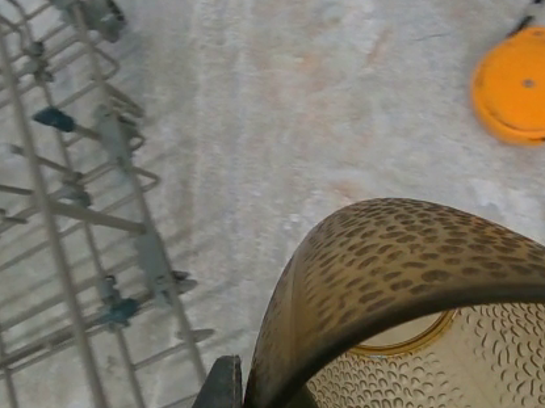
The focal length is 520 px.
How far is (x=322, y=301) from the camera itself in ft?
0.26

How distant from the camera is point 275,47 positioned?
35.2 centimetres

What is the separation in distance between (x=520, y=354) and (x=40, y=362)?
0.34 m

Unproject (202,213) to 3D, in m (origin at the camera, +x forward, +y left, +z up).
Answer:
(0.344, 0.047, -0.006)

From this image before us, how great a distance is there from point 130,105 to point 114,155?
96mm

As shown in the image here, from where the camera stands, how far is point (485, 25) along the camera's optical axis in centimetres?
31.4

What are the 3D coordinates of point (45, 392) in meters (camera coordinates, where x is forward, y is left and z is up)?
(0.352, 0.160, -0.133)

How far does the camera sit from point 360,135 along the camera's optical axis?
0.32 meters

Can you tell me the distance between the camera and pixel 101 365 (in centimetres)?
34.4

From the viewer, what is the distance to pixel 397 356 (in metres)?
0.14

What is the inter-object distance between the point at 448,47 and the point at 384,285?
28.2 centimetres

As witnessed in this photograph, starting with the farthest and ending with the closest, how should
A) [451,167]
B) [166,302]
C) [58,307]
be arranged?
[58,307] → [451,167] → [166,302]

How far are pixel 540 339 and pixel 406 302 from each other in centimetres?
6.6

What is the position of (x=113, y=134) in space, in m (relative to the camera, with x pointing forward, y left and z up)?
(0.275, 0.087, 0.038)

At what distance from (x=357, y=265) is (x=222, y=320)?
0.830ft

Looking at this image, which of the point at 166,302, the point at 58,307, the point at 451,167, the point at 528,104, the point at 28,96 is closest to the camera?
the point at 166,302

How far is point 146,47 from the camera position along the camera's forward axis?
38.3 cm

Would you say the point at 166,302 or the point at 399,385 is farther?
the point at 166,302

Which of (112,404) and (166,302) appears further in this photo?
(112,404)

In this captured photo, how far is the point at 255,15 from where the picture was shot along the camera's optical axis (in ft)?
1.19

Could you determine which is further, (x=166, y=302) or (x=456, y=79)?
(x=456, y=79)

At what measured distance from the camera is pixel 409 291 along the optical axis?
7.0 centimetres

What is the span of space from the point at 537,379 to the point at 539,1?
0.27m
